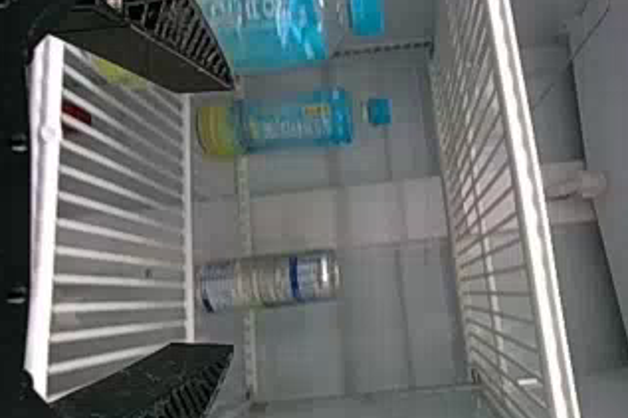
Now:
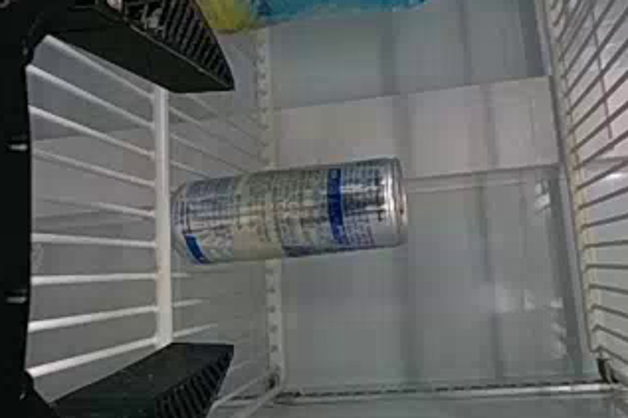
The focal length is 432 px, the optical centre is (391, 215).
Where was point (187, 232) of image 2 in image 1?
[203, 296]
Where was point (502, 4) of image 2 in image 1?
[410, 124]
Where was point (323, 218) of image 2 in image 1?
[287, 286]
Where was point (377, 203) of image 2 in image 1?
[318, 277]
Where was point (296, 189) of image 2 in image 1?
[270, 268]
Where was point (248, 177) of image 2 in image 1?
[240, 260]
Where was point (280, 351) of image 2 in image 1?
[253, 373]
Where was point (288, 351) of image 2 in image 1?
[259, 374]
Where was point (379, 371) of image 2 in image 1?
[326, 385]
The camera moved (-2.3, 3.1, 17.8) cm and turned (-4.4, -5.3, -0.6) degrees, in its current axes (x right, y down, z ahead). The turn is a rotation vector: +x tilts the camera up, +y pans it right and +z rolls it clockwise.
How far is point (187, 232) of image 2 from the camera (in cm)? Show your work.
Same point in image 1: (203, 296)
Lens distortion: small
With the camera's turn undone = (203, 296) rotated by (4.4, 5.3, 0.6) degrees = (250, 258)
Disparity in x = 250 - 187 = 63 px
Pixels from centre = 250 - 391 = -141 px
Depth = (focal length · move right - pixels from centre · move ahead) / disparity = (432 · (-2.3) - (-141) · 17.8) / 63 = (-993.6 - (-2509.8)) / 63 = 1516.2 / 63 = 24.1 cm
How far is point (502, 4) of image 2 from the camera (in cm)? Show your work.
Same point in image 1: (410, 124)
Lens distortion: small
With the camera's turn undone = (410, 124) rotated by (4.4, 5.3, 0.6) degrees = (452, 88)
Disparity in y = 88 - 4 = 84 px
Pixels from centre = 88 - 215 = -127 px
Depth = (focal length · move down - pixels from centre · move ahead) / disparity = (432 · 3.1 - (-127) · 17.8) / 84 = (1339.2 - (-2260.6)) / 84 = 3599.8 / 84 = 42.9 cm
